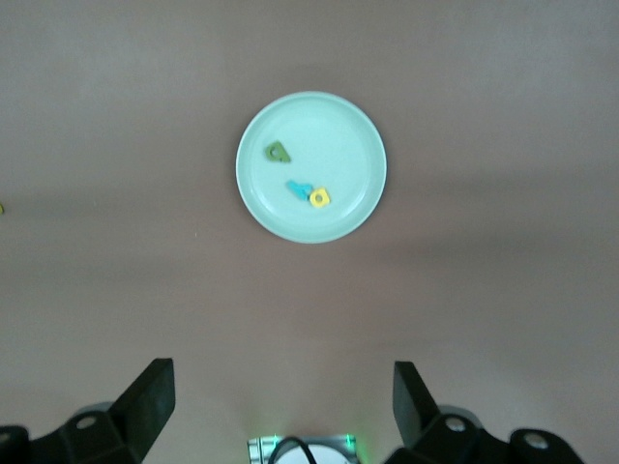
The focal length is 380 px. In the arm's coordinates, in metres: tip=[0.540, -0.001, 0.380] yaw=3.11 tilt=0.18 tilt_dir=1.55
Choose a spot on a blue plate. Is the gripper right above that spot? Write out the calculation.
Blue plate: at (332, 142)
Going straight down, the gripper lands at: (300, 198)
Offset right in the picture: about 0.044 m
Offset up in the picture: about 0.076 m
Picture right, in the arm's axes = (cos(yaw), sin(yaw)) = (cos(3.11), sin(3.11)) = (-1.000, 0.032)
Picture up, in the arm's axes = (-sin(yaw), cos(yaw)) = (-0.032, -1.000)
Move = offset right * picture right + offset up * picture up = 0.044 * (-1.000, 0.032) + 0.076 * (-0.032, -1.000) = (-0.046, -0.075) m
Goal = tip + move = (0.540, -0.001) + (-0.046, -0.075) = (0.494, -0.076) m
Distance to move = sqrt((-0.046)^2 + (-0.075)^2) = 0.088 m
Lined up (within 0.02 m)? 0.088 >= 0.02, so no
